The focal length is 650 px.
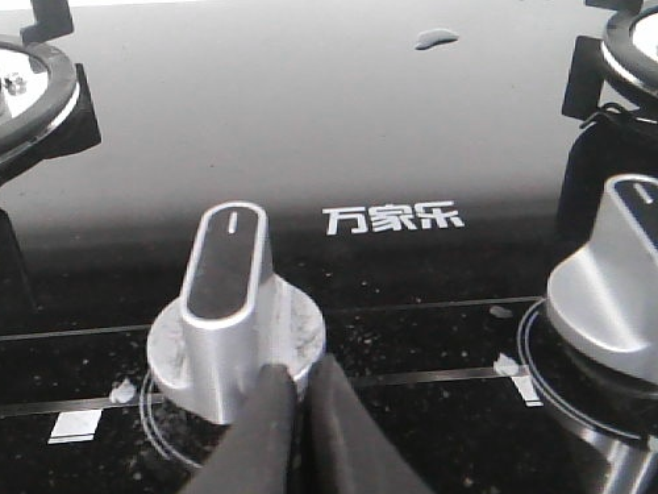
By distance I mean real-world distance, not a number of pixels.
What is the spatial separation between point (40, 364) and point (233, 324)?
7.9 centimetres

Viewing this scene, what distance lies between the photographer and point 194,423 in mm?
159

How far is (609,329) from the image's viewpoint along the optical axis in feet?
0.500

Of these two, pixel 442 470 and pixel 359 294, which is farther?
pixel 359 294

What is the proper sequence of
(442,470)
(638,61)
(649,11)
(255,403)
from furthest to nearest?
(649,11)
(638,61)
(442,470)
(255,403)

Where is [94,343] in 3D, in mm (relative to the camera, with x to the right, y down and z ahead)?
(-66, 27, 182)

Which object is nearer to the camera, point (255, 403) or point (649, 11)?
point (255, 403)

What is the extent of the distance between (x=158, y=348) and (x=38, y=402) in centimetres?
4.0

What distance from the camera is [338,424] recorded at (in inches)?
3.56

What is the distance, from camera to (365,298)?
19.5 cm

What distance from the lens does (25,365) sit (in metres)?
0.176

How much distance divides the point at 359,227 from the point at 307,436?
0.427 ft

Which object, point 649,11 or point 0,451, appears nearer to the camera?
point 0,451

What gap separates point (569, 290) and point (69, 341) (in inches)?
5.33

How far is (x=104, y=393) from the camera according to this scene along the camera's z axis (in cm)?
16.7

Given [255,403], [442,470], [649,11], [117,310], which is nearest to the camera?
[255,403]

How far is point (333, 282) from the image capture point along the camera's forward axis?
0.202 meters

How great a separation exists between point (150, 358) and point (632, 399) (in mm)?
116

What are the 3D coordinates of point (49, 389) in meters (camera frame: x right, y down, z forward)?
(-0.073, 0.037, 0.169)

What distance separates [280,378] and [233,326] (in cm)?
2.7

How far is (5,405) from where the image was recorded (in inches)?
6.51

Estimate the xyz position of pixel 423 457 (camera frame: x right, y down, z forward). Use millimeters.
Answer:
(21, 48, 151)

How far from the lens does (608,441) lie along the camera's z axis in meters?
0.155
